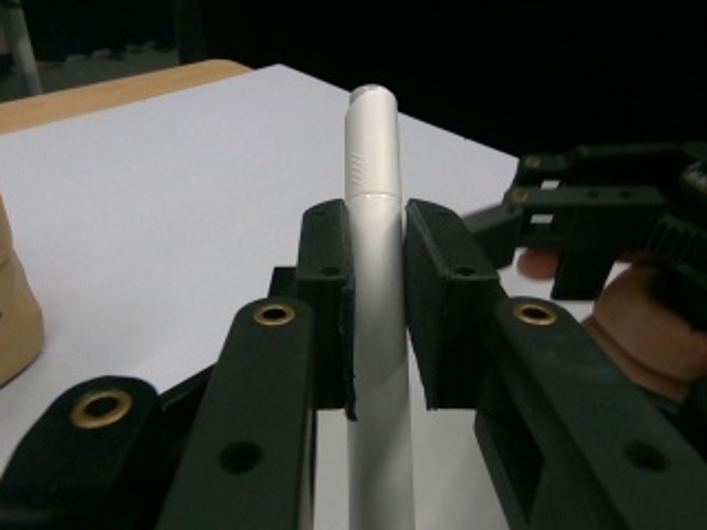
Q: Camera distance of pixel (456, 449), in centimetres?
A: Somewhere near 21.8 cm.
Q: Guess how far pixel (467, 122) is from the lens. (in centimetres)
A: 92.9 cm.
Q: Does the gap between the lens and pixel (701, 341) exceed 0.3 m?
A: no
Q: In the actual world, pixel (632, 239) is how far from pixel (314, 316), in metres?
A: About 0.124 m.
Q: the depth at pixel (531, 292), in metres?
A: 0.315 m from the camera.
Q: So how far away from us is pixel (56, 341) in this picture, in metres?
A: It's 0.226 m away.
